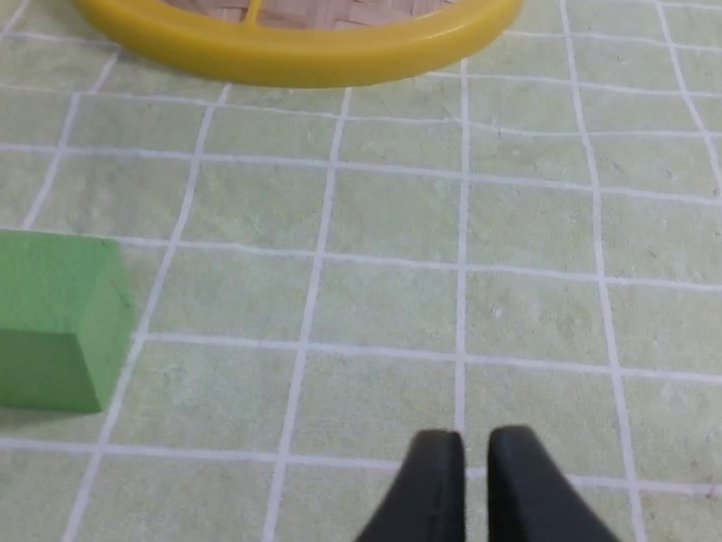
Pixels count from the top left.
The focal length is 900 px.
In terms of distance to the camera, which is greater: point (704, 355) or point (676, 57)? Point (676, 57) sits farther back.
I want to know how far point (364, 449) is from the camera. Maybe 25.0cm.
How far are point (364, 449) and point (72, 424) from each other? Somewhere around 8.0cm.
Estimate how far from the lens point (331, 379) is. It's 26.7cm away.
